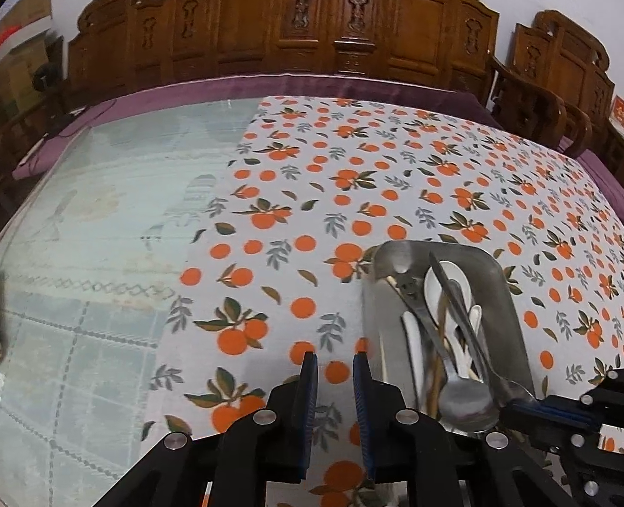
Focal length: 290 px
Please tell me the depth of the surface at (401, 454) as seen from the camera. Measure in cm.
6.3cm
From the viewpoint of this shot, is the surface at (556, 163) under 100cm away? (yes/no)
yes
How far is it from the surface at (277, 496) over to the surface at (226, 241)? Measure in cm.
24.6cm
